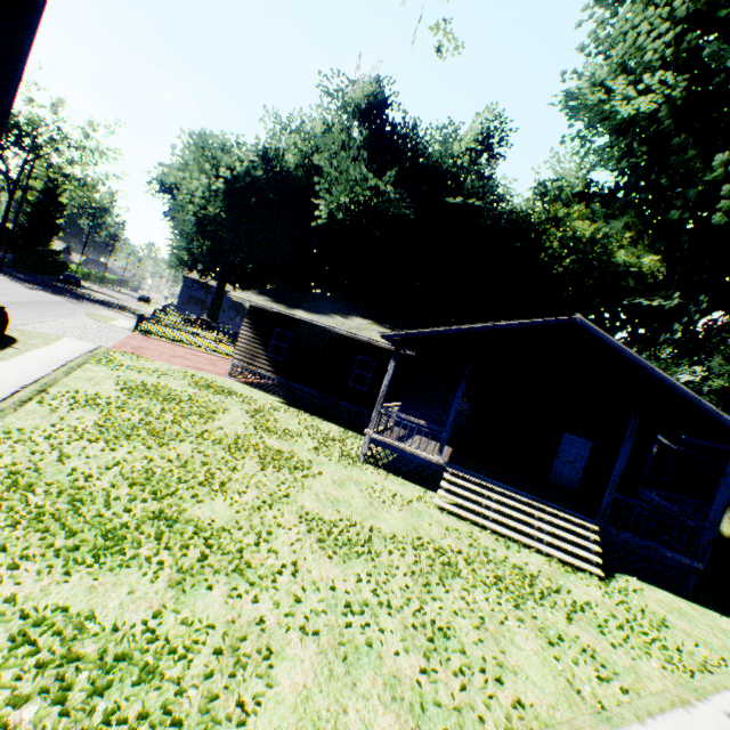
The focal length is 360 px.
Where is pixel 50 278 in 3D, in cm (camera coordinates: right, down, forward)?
(-4426, -1213, 5141)

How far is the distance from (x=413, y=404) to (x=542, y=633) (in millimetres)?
11674

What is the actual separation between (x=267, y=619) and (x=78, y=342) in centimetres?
1707

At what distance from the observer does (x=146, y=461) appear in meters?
7.67

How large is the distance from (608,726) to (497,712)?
1.52m

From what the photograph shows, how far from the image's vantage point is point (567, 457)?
51.1 ft

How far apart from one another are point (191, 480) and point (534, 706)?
262 inches

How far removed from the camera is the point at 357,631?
490cm

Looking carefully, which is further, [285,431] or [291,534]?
[285,431]

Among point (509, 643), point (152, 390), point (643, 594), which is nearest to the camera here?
point (509, 643)

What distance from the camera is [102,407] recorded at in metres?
9.84

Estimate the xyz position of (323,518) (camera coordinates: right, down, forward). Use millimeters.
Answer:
(-872, 3211, 7641)

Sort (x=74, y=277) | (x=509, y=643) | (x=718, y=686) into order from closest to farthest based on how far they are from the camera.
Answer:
(x=509, y=643) < (x=718, y=686) < (x=74, y=277)

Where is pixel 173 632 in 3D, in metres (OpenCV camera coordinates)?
(-2.09, 2.93, 4.00)

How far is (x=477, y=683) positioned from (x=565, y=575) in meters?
5.61

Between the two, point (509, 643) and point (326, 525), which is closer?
point (509, 643)

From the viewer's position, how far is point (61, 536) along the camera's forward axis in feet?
15.8

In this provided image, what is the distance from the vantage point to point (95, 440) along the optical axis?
772 cm

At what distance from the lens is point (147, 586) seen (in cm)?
448

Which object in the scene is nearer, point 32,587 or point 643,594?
point 32,587

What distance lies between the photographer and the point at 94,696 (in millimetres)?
3152

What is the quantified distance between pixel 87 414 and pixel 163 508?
4.66 metres

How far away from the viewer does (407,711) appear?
13.1 ft
